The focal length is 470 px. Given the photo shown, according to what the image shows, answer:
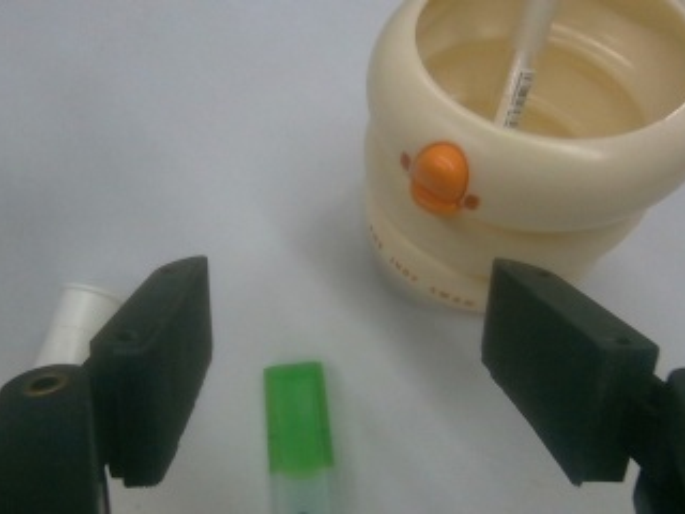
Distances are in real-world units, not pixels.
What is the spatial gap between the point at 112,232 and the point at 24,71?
148 mm

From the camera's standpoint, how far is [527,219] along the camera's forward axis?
0.13 meters

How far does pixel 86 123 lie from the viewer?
25.9cm

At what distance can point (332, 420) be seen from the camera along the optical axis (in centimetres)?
18.3

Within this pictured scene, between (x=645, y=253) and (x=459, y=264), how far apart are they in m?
0.11

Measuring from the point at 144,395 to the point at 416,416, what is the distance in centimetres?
13.9

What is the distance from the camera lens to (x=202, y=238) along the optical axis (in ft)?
0.73

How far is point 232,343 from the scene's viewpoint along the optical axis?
19.8 centimetres

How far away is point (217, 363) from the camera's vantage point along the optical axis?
0.636 ft

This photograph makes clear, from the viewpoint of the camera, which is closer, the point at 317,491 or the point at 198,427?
the point at 317,491

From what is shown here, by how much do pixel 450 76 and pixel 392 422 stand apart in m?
0.14

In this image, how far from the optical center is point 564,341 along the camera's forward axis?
80 mm

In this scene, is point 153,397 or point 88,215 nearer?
point 153,397

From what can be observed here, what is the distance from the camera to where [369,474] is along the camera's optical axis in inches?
6.88

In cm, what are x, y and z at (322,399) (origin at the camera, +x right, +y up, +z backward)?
(-0.8, -5.4, -17.5)

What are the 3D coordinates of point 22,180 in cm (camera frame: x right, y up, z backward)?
(-17.6, 4.2, -24.0)

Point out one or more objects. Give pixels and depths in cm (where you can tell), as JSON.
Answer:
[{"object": "cup", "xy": [538, 183], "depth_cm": 12.2}, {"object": "pen", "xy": [525, 65]}]

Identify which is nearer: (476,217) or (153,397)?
(153,397)
